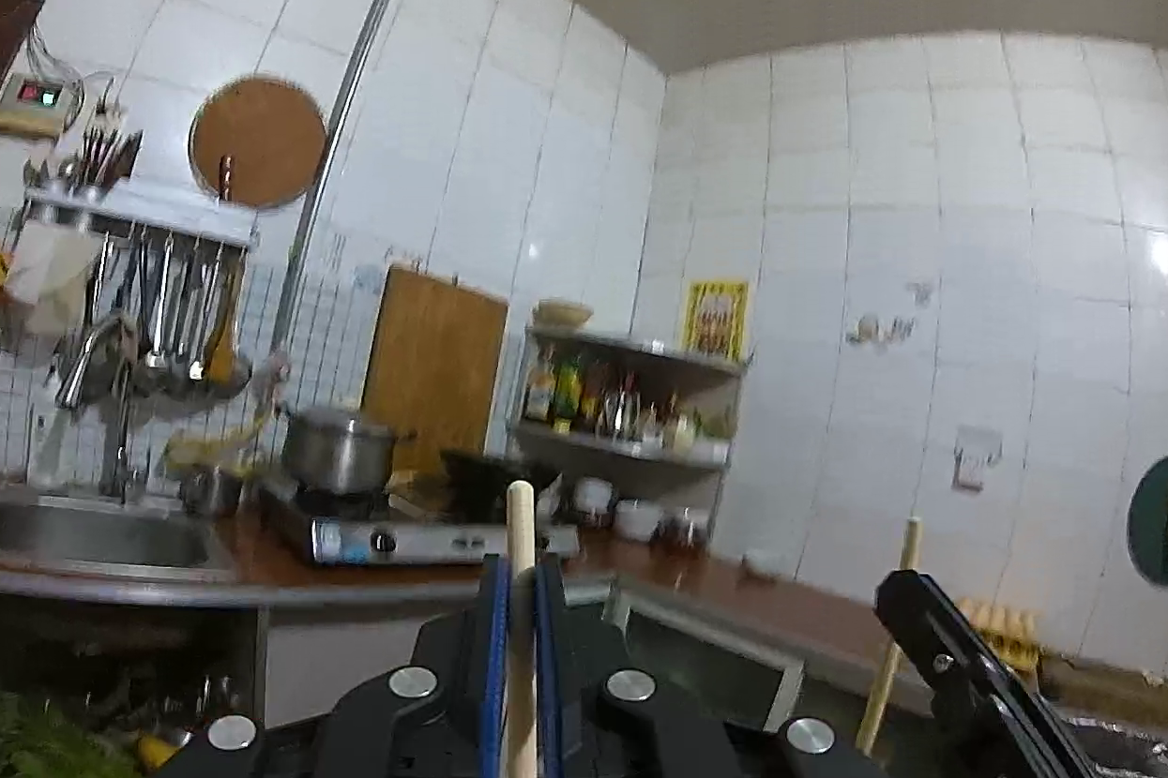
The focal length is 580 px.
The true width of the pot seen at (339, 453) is 23.6 cm.
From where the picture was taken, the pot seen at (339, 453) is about 114.2 cm away.
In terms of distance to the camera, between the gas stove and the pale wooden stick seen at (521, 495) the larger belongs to the gas stove.
